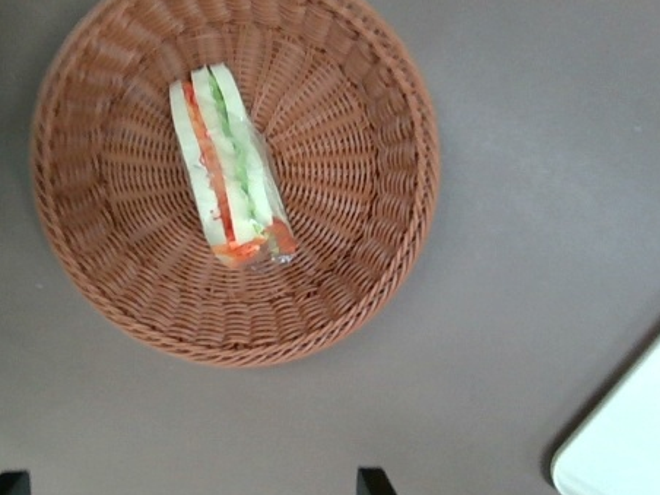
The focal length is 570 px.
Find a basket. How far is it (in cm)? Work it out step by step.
Position in the image: (94, 247)
Opposite edges: (31, 161), (438, 161)
Apparent size = 438 - 31 = 407 px
Physical size ~ 29.8 cm
Distance from the camera = focal length * physical size / apparent size = 570 * 29.8 / 407 = 41.7 cm
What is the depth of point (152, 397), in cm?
51.2
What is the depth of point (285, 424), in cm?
51.3
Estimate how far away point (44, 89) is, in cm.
41.0
